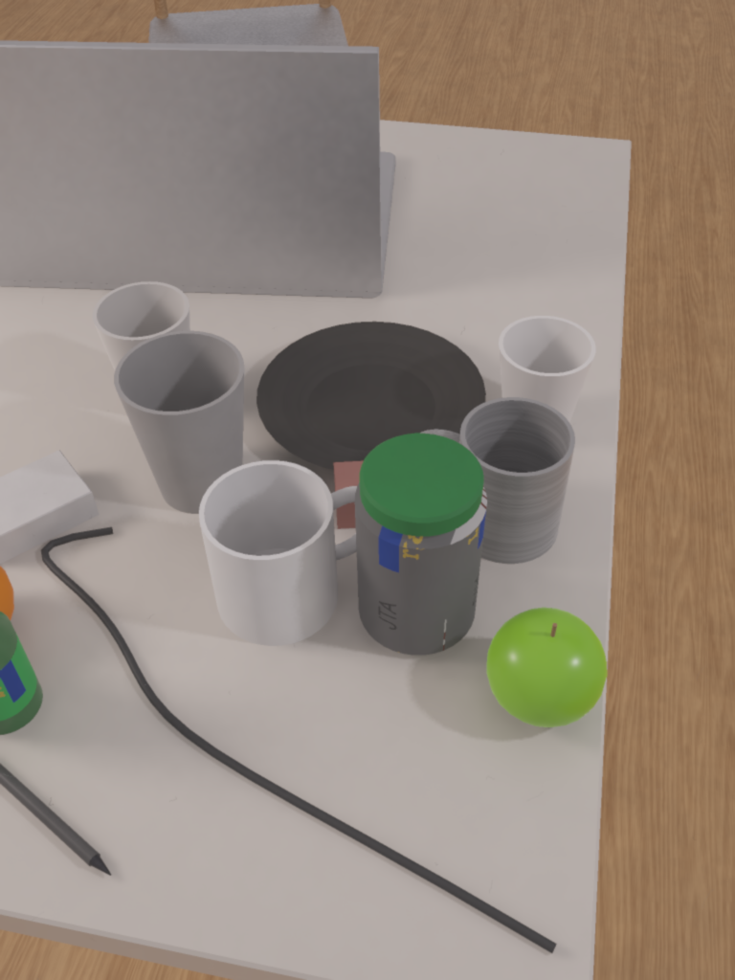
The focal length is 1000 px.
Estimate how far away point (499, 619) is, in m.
0.637
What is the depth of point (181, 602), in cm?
65.1
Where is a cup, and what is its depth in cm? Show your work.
Pixel: (189, 434)
Endpoints: (139, 441), (243, 395)
Size in pixels = sqrt((243 - 139)^2 + (441 - 395)^2) = 114 px
True size ≈ 7.5 cm
Distance from the camera = focal length * true size / size in pixels = 1000 * 7.5 / 114 = 65.8 cm
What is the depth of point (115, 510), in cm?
70.7
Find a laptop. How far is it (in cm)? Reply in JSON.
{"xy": [193, 167], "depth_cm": 78.0}
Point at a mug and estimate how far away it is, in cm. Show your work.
Pixel: (513, 495)
Endpoints: (483, 403), (552, 545)
Size in pixels = sqrt((552 - 483)^2 + (545 - 403)^2) = 158 px
True size ≈ 10.7 cm
Distance from the camera = focal length * true size / size in pixels = 1000 * 10.7 / 158 = 67.7 cm
